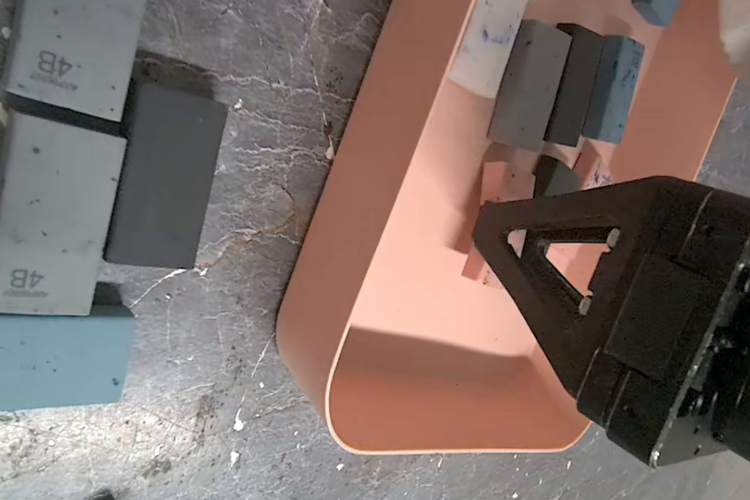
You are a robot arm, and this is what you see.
**Question:** Measured horizontally, which side edge of the photo is a longer distance from the dark grey eraser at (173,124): right or left?
**Answer:** right

**Question:** Rotate the picture 90 degrees anticlockwise: which edge, top or bottom, is the dark grey eraser now closer to?
**Answer:** bottom

